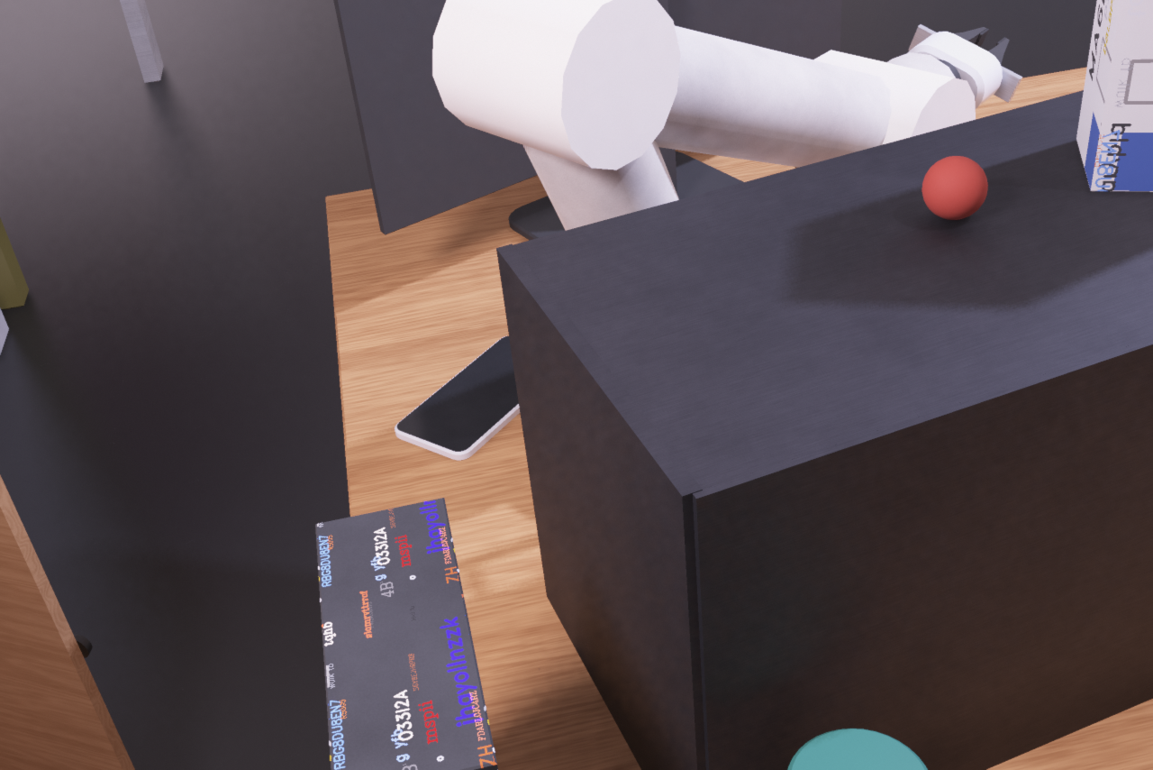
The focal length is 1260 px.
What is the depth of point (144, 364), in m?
2.60
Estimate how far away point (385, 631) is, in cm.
52.5
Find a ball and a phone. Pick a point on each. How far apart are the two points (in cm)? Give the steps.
Ball: at (955, 187), depth ~ 64.2 cm
Phone: at (467, 407), depth ~ 100.3 cm
Offset in the image plane ~ 30.3 cm
Depth offset = 100.3 - 64.2 = 36.1 cm
Distance = sqrt(offset in the image plane**2 + depth offset**2) = sqrt(30.3**2 + 36.1**2) = 47.1 cm
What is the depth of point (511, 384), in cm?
102.3
